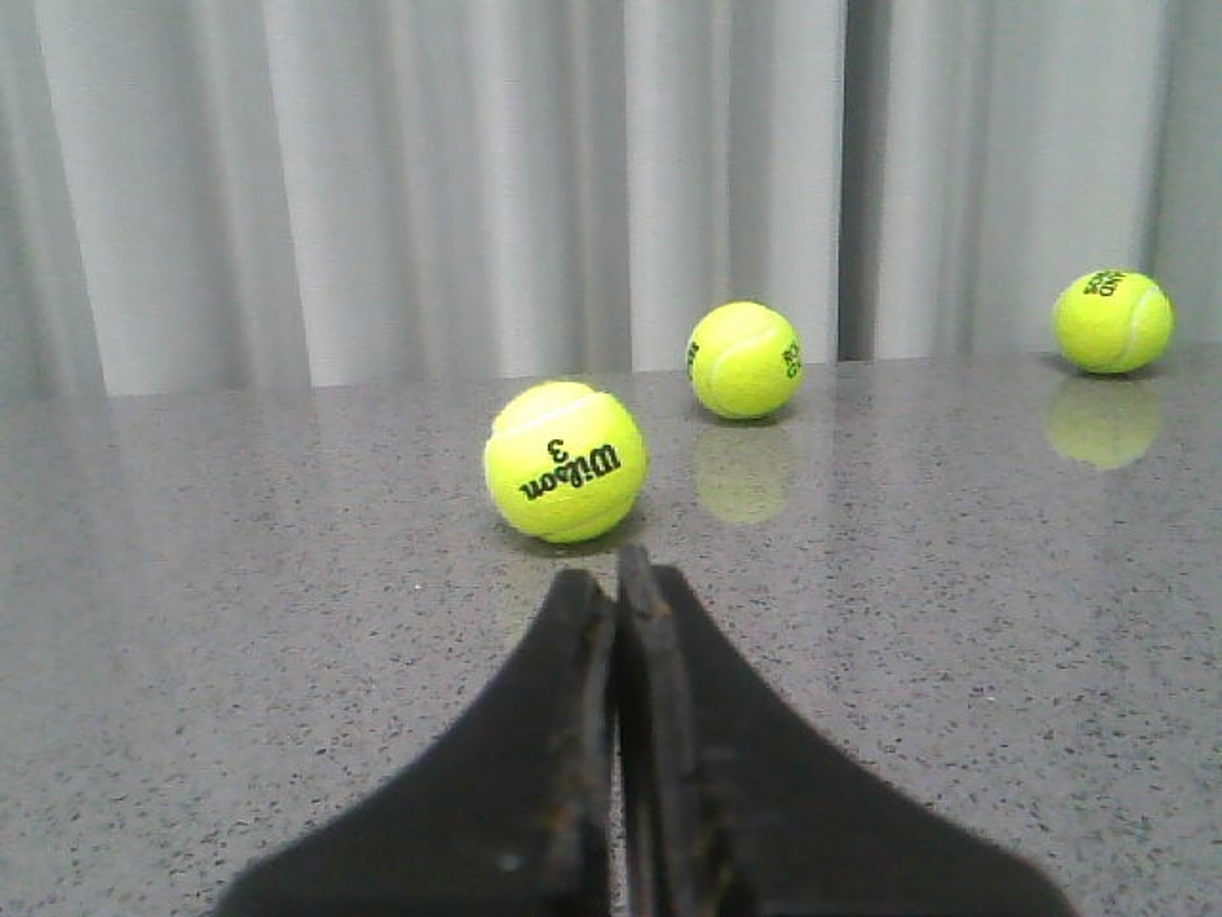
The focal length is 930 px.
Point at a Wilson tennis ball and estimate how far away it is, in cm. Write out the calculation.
Location: (1114, 319)
Edges: (1114, 270), (1114, 373)
Size in the image = 373 − 270 = 103 px
Actual size ≈ 6.4 cm
Distance = focal length × actual size / size in the image = 930 × 6.4 / 103 = 57.8 cm
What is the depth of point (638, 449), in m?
0.389
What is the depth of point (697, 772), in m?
0.069
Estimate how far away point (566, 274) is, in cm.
66.7
